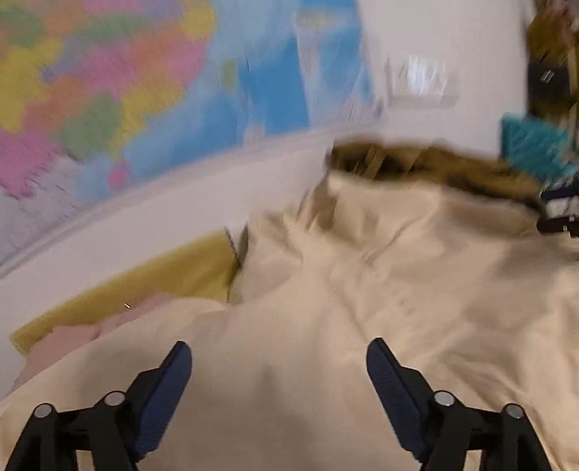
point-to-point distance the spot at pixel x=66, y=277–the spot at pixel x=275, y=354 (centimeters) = 34.6
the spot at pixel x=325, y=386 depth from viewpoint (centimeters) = 17.1
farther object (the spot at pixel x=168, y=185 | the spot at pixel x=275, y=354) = spot at pixel x=168, y=185
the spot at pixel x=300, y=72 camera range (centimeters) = 34.3
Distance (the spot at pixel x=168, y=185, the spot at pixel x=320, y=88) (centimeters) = 25.8
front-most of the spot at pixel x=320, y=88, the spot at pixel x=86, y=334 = spot at pixel x=86, y=334
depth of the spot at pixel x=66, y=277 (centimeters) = 30.6
